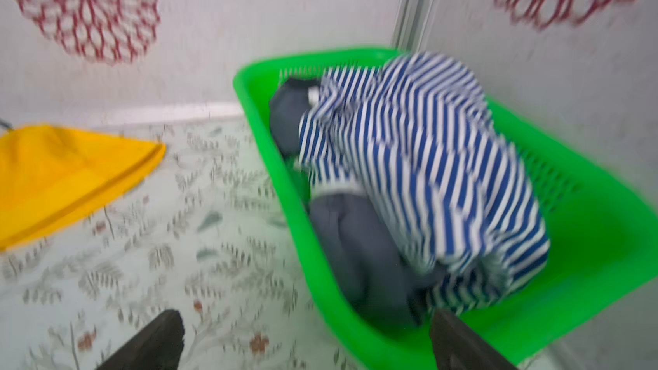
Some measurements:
how far till the fingertips are even with the yellow bucket hat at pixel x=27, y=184
Answer in mm.
Answer:
203
what is distance of the green basket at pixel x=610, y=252 to the camera
Answer in mm.
Answer:
193
Relative to the hand, does the green basket fall on the left or right?
Answer:
right
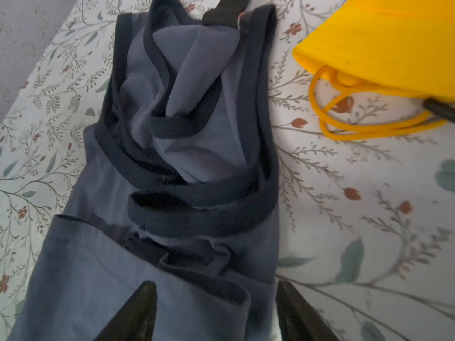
how far till the fingertips are even with the yellow bucket hat
Answer in mm.
Answer:
85
Relative to the hand, does the yellow bucket hat fall on the left or right?
Answer:
right
